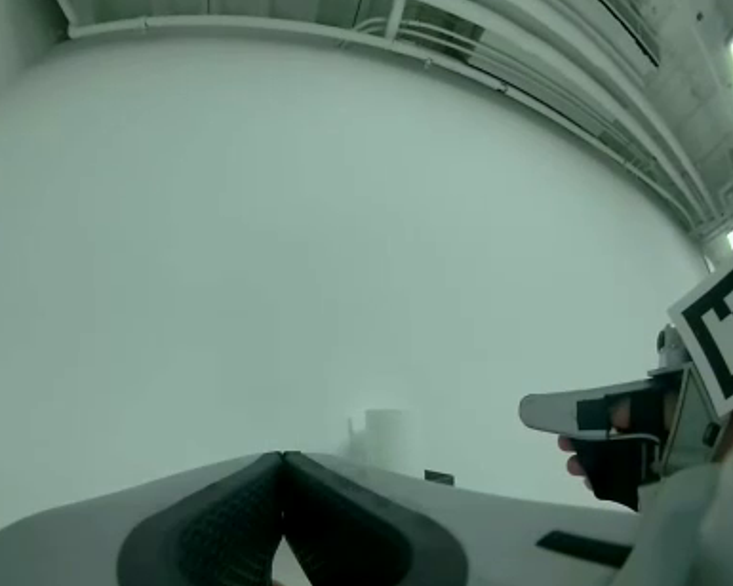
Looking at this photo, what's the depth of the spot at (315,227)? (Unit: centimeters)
52.3cm

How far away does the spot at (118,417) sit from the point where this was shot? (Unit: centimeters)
25.8cm

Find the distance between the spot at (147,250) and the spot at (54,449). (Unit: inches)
13.4in

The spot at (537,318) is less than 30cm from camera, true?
nope

